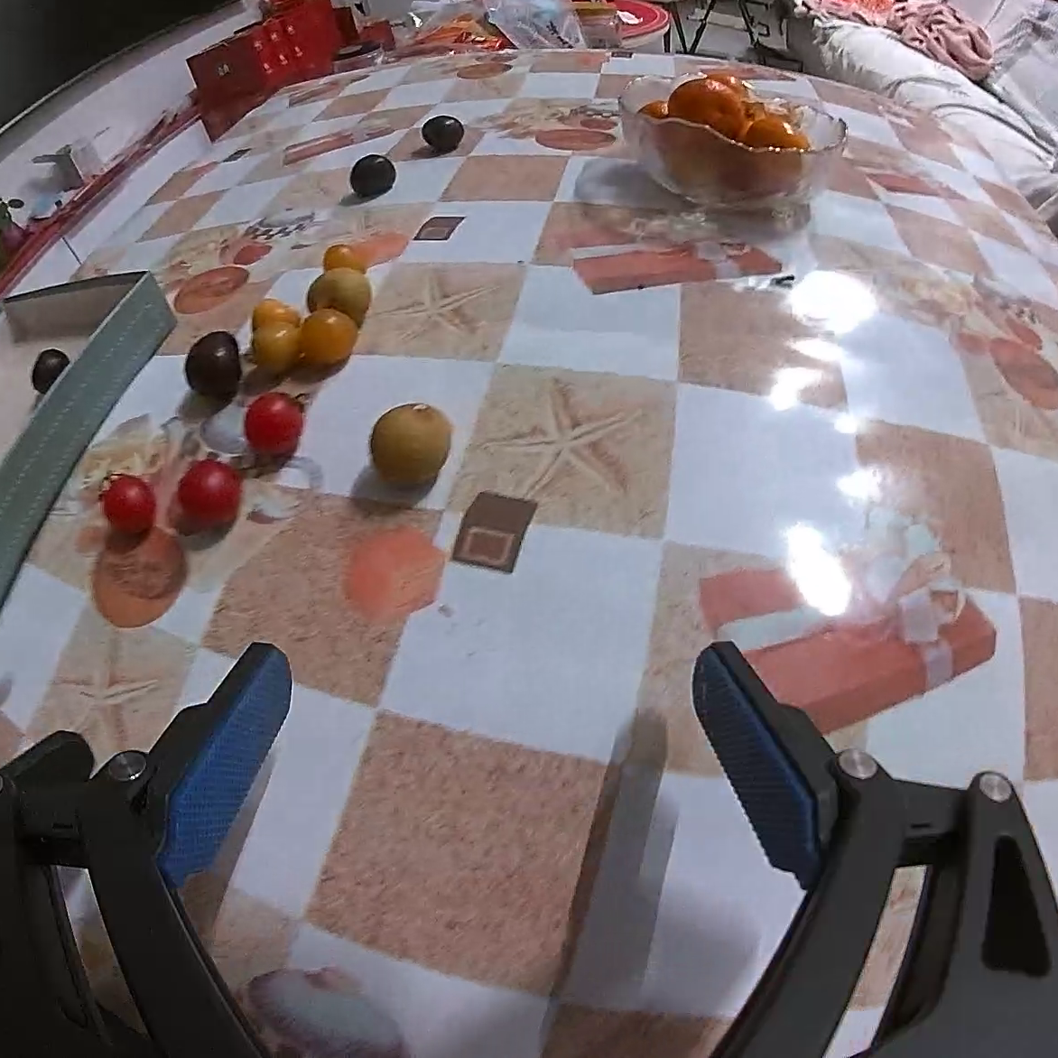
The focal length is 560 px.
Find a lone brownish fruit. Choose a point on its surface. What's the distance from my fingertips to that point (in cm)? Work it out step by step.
Where the fingertips would meet: pixel (493, 654), depth ≈ 12.9 cm
Lone brownish fruit: pixel (411, 445), depth ≈ 16.0 cm
Forward = object depth − fingertip depth = 16.0 − 12.9 = 3.1 cm
Right of the fingertips ≈ -2.4 cm
Down from the fingertips ≈ -5.3 cm
Straight-line distance = √(forward² + right² + down²) = √(3.1² + (-2.4)² + (-5.3)²) = 6.6 cm
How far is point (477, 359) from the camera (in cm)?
20.2
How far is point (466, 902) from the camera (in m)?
0.11
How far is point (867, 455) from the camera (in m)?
0.16
